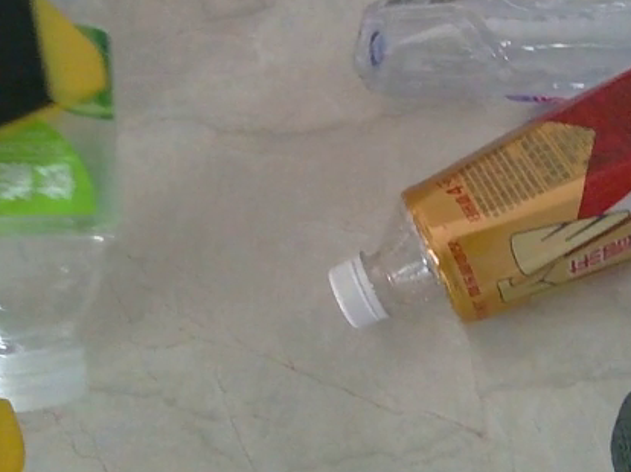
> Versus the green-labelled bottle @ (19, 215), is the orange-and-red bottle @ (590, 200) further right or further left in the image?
Right
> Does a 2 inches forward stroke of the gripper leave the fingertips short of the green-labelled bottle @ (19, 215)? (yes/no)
Yes
